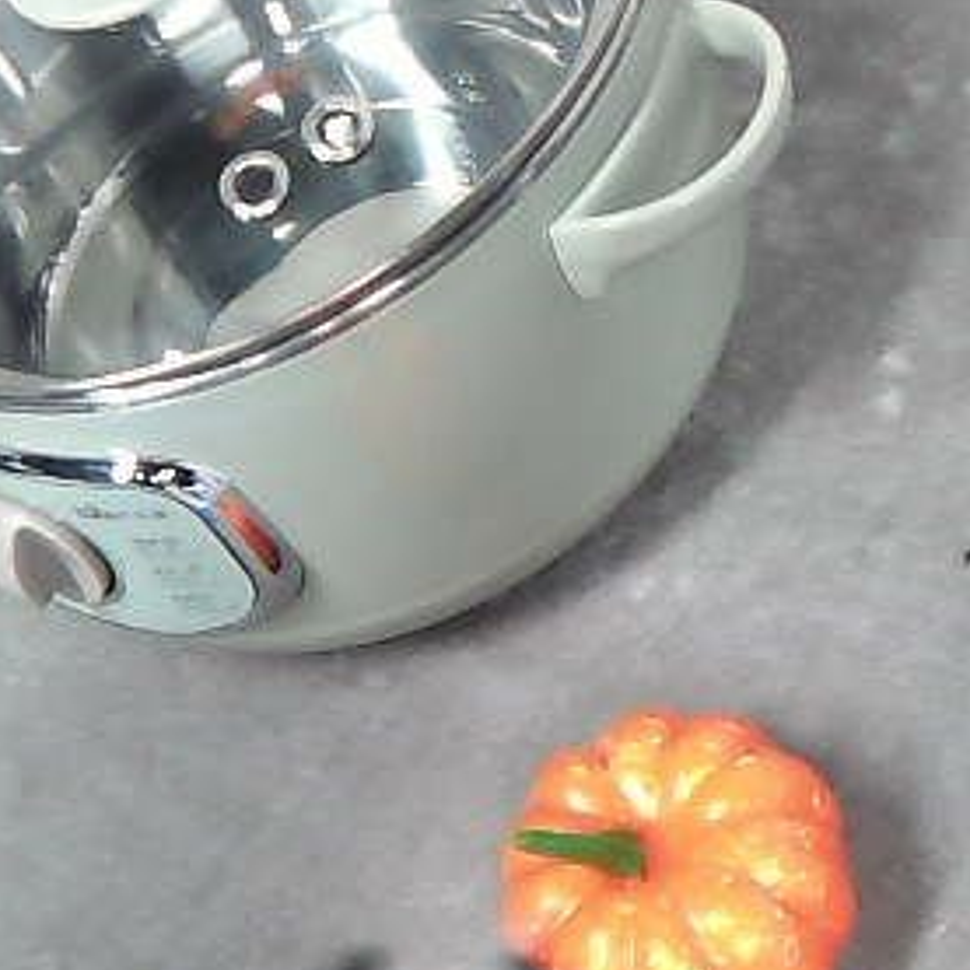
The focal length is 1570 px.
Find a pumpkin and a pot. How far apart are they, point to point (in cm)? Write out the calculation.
Pumpkin: pixel (684, 884), depth: about 34.1 cm
Pot: pixel (414, 477), depth: about 38.2 cm
Gap across the image: about 11.0 cm
Depth gap = 38.2 - 34.1 = 4.1 cm
Distance = sqrt(gap across the image^2 + depth gap^2) = sqrt(11.0^2 + 4.1^2) = 11.7 cm
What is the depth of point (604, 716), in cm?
42.7
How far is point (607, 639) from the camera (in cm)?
43.7
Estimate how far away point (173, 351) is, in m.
0.504
